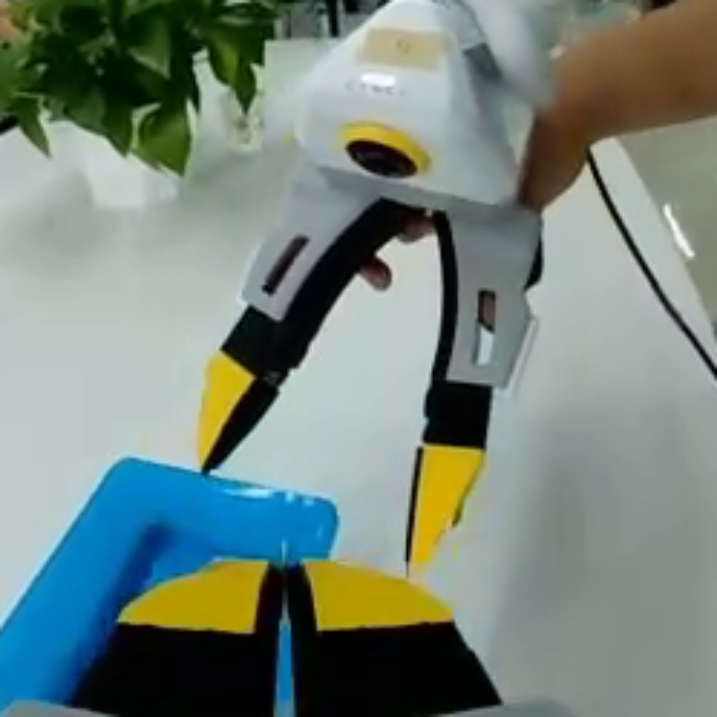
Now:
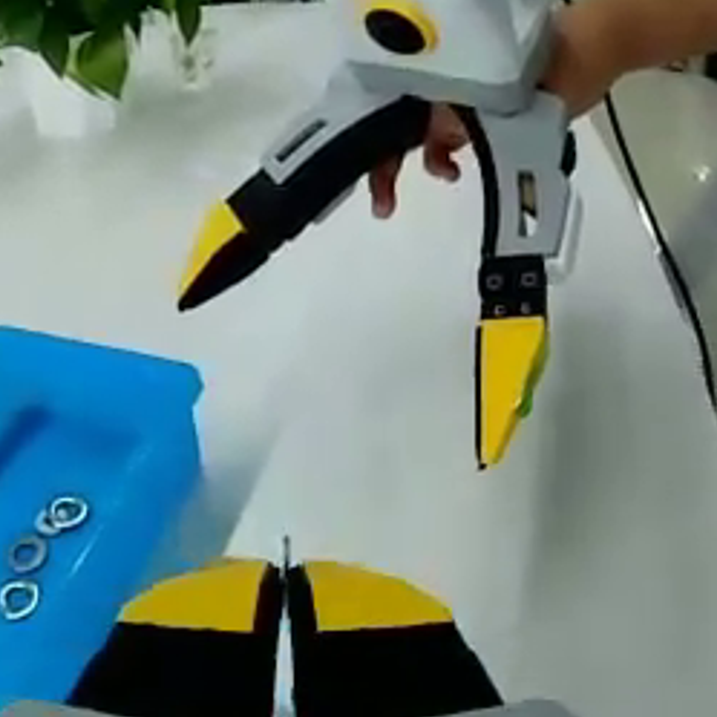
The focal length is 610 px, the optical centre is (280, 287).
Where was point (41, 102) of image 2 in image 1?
[99, 173]
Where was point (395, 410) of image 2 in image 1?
[493, 509]
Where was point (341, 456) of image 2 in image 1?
[451, 557]
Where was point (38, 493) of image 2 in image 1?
hidden
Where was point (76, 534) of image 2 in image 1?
hidden
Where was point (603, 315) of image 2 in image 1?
[666, 397]
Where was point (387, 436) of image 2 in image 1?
[488, 535]
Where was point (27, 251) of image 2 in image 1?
[113, 346]
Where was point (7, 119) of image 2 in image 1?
[59, 186]
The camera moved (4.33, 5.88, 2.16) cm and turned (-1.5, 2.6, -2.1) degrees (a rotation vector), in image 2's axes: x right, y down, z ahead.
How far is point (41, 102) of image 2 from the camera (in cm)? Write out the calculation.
In image 1: (99, 173)
Lens distortion: too large to triangulate
Depth ~ 68.0 cm
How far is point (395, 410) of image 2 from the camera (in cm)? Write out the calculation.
In image 1: (493, 509)
Lens distortion: too large to triangulate
Depth ~ 30.0 cm
